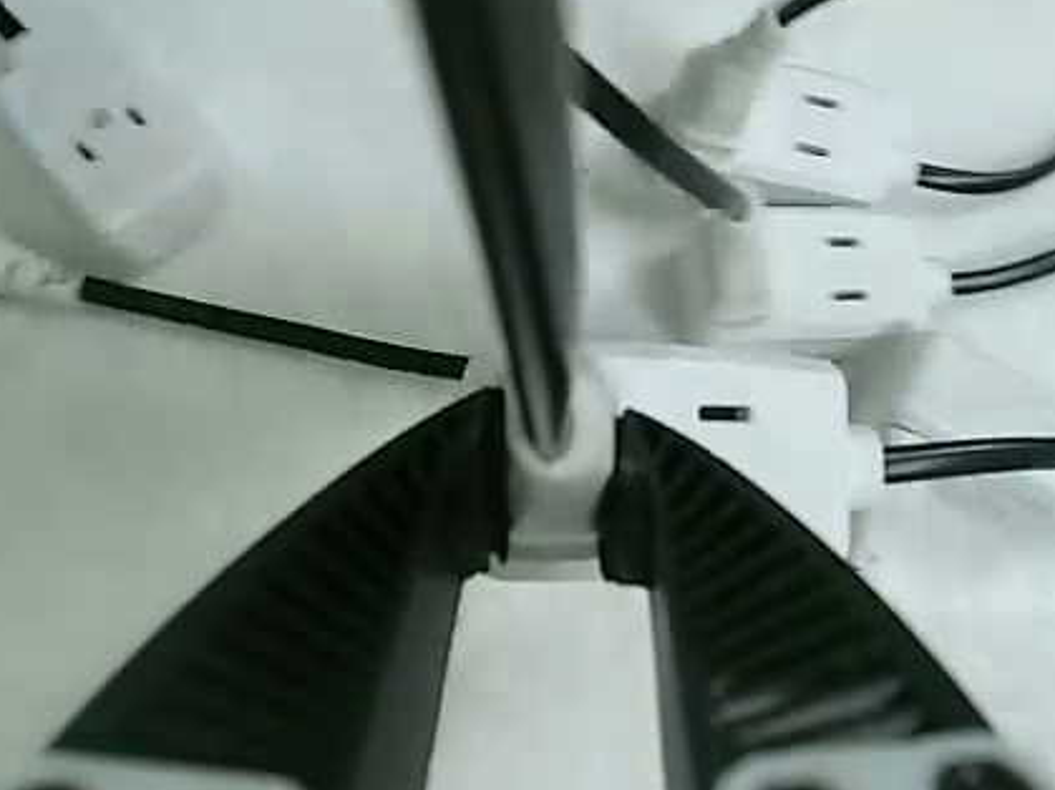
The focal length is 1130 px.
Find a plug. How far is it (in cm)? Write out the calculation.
Location: (94, 137)
Opposite edges: (23, 240), (156, 79)
Size in pixels = sqrt((156 - 23)^2 + (240 - 79)^2) = 209 px
True size ≈ 4.4 cm
Depth = focal length * true size / size in pixels = 1130 * 4.4 / 209 = 23.8 cm
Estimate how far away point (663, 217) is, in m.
0.26
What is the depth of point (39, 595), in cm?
21.8
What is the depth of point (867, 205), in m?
0.25
